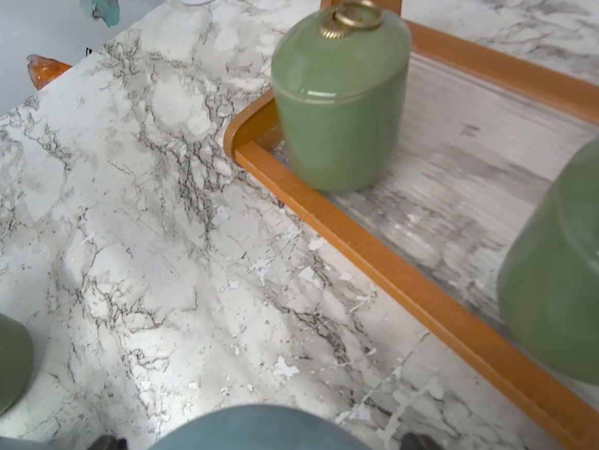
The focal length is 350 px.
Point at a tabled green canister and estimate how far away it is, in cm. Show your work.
Location: (342, 54)
Opposite edges: (272, 86), (403, 102)
Size in the image = √((403 - 272)² + (102 - 86)²) = 132 px
True size ≈ 7.1 cm
Depth = focal length × true size / size in the image = 350 × 7.1 / 132 = 18.8 cm
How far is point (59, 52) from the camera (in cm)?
50.8
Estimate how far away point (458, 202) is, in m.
0.227
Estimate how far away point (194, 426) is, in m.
0.077
